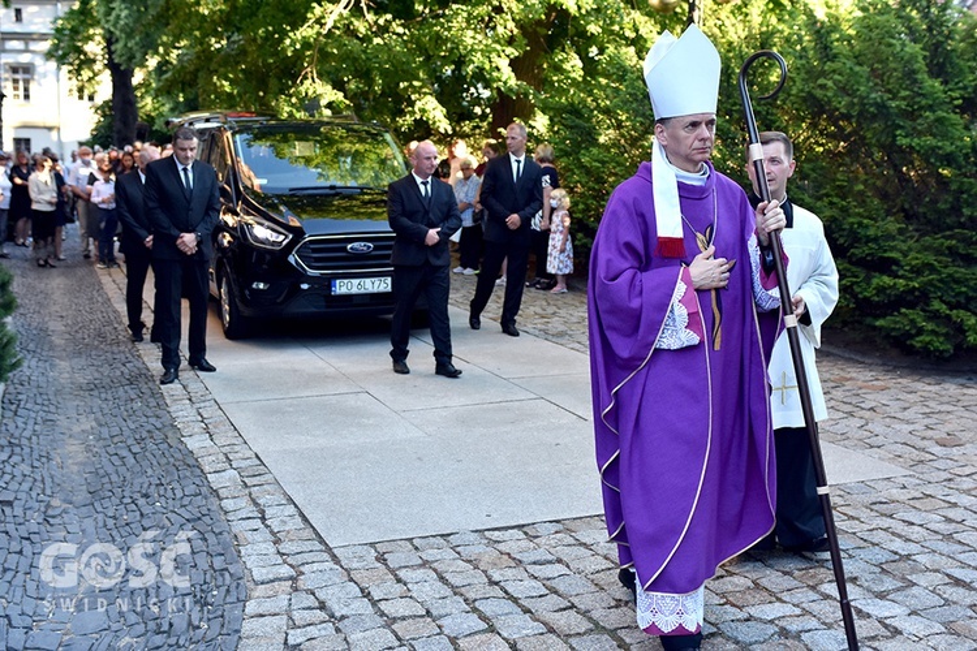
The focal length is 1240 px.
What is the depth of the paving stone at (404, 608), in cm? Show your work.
Endpoints: (381, 608), (421, 606)
True size ≈ 15.9 cm
Size in the image = √((421 - 381)² + (608 - 606)²) = 40 px
Distance = focal length × true size / size in the image = 1240 × 15.9 / 40 = 492.9 cm
